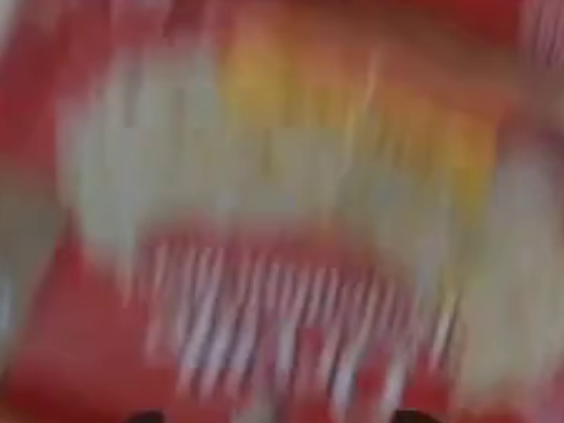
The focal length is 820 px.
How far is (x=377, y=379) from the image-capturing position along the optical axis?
0.537ft

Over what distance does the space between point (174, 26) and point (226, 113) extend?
0.02m

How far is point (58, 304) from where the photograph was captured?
0.516 ft

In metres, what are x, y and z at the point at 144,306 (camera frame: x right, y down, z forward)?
(-0.028, 0.019, 0.158)

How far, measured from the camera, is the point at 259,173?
0.17 m

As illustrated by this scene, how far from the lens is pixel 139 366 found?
0.16 metres

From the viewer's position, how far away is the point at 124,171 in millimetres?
171

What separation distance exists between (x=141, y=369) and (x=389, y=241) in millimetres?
57

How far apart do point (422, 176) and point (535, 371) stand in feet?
0.15

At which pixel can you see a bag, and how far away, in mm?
(342, 224), 170 mm

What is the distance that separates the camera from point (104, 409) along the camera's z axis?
6.07 inches

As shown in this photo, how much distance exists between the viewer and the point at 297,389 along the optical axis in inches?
6.29

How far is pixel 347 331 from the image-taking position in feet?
0.54

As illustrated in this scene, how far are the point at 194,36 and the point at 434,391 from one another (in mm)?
90

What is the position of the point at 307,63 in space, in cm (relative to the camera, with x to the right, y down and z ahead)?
(0.5, -3.1, 17.8)
